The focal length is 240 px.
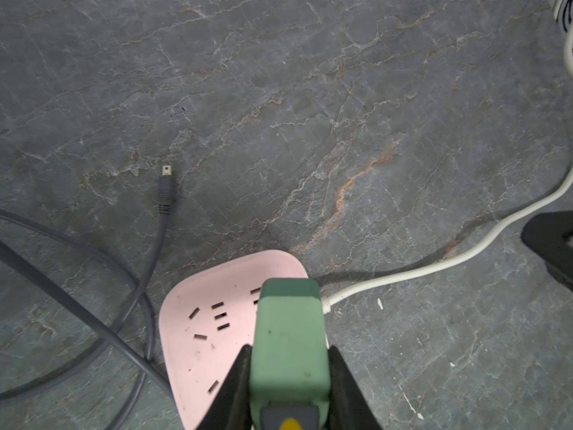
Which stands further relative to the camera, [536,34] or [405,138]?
[536,34]

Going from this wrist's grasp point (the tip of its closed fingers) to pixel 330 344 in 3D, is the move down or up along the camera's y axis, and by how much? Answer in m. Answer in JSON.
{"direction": "down", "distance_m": 0.045}

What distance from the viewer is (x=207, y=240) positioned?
0.184 metres

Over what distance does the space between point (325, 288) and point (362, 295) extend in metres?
0.032

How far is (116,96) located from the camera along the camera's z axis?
7.35 inches

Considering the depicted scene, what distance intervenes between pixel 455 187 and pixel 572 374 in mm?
202

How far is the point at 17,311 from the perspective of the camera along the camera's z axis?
0.157 m

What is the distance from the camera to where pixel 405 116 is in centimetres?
23.1

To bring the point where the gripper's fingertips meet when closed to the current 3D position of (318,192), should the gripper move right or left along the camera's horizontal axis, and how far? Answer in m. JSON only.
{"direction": "right", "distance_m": 0.026}

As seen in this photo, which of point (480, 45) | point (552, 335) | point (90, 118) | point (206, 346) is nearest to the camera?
point (206, 346)

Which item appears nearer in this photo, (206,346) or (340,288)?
(206,346)

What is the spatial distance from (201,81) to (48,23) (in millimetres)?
115

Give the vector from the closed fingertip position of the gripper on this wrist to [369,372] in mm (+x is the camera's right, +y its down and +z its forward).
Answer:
(66, 67, 96)

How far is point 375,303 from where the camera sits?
0.657ft

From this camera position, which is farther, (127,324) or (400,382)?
(400,382)

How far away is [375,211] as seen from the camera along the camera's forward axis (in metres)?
0.212

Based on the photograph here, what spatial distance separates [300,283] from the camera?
0.104m

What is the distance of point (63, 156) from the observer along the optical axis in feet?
0.573

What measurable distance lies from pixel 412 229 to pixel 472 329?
9.9cm

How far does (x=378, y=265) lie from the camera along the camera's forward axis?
8.07 inches

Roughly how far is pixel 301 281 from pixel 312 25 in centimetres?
22.9

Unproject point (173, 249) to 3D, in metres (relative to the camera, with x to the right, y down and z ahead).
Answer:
(-0.083, 0.024, 0.179)

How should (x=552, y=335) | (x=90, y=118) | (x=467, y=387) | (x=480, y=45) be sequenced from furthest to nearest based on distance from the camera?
(x=480, y=45)
(x=552, y=335)
(x=467, y=387)
(x=90, y=118)

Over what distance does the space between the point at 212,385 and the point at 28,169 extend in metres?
0.186

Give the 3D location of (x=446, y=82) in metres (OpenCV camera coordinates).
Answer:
(0.164, -0.127, 0.246)

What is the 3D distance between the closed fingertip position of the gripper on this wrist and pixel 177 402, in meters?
0.096

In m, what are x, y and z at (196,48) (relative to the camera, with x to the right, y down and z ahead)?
(-0.075, -0.130, 0.203)
